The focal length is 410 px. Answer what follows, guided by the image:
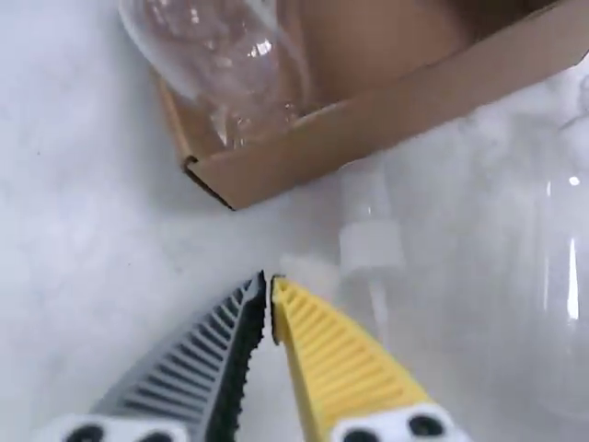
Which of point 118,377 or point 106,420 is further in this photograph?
point 118,377

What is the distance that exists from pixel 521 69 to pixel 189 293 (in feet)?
0.530

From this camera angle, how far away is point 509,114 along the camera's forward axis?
17.8cm

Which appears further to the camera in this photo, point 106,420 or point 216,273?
point 216,273

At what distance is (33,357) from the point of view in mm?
180

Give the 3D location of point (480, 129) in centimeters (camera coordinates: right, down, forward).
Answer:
(7.9, -3.9, 17.8)

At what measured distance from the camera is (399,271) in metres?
0.165

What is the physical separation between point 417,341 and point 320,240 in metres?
0.054

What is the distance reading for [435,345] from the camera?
0.154m

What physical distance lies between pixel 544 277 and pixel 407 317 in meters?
0.052

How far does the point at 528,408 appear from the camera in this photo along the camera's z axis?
14.2 cm

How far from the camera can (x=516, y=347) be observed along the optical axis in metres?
0.149

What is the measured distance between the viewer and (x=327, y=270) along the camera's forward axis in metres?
0.170

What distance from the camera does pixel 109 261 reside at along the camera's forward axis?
0.618 feet

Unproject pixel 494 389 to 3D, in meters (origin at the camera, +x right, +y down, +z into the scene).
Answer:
(0.070, 0.059, 0.146)

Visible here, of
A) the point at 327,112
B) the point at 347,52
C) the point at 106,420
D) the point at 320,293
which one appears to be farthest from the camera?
the point at 347,52

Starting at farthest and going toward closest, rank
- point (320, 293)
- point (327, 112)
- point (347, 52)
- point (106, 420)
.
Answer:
1. point (347, 52)
2. point (320, 293)
3. point (327, 112)
4. point (106, 420)

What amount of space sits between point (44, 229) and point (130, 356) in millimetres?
79

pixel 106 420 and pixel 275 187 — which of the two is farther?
pixel 275 187

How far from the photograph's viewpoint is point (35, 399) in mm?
174

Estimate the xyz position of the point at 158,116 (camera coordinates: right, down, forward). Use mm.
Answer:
(-69, -53, 211)

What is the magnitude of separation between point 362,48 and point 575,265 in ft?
0.430

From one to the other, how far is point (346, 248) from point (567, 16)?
11.1 cm
